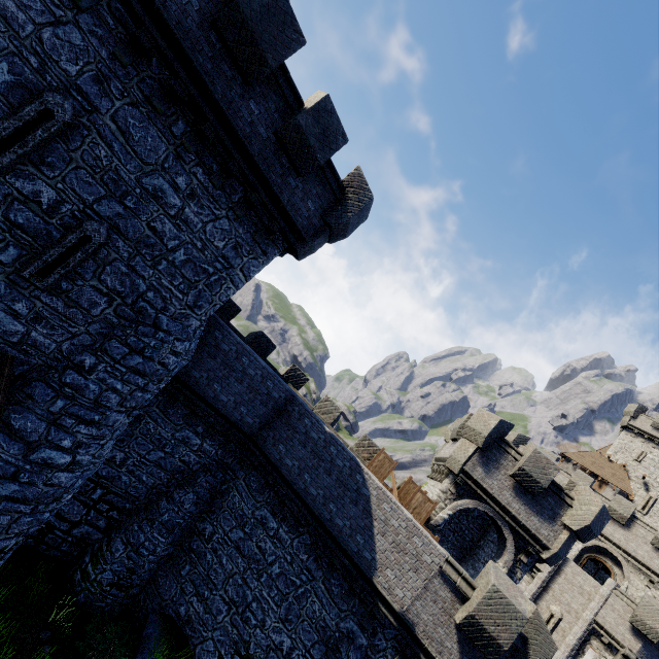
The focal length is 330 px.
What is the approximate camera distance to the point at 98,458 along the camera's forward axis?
10062 millimetres

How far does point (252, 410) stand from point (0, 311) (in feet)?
28.2

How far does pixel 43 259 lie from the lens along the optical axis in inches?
306

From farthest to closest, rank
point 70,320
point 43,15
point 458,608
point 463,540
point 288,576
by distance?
point 463,540, point 288,576, point 458,608, point 70,320, point 43,15

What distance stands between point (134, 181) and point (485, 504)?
19375 millimetres

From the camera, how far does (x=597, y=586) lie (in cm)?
2280

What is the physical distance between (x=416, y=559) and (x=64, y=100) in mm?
16642

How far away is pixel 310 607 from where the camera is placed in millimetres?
12289

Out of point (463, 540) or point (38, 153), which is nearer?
point (38, 153)

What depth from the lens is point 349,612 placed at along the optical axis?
1209cm

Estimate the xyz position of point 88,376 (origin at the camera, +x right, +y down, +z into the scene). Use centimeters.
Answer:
(-657, 128, 897)

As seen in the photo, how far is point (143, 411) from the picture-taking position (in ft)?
41.8

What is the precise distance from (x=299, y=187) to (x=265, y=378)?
302 inches

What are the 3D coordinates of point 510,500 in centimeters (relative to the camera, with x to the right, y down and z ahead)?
(866, 822, 1580)

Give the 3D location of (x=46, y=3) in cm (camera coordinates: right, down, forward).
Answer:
(-553, -637, 645)

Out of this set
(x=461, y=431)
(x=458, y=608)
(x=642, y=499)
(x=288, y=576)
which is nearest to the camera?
(x=458, y=608)

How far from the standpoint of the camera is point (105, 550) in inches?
488

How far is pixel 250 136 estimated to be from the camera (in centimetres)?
882

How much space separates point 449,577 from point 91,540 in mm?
13617

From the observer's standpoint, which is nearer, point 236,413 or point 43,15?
point 43,15

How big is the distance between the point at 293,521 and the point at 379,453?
5571 mm

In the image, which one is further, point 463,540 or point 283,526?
point 463,540

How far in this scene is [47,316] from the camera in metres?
8.30
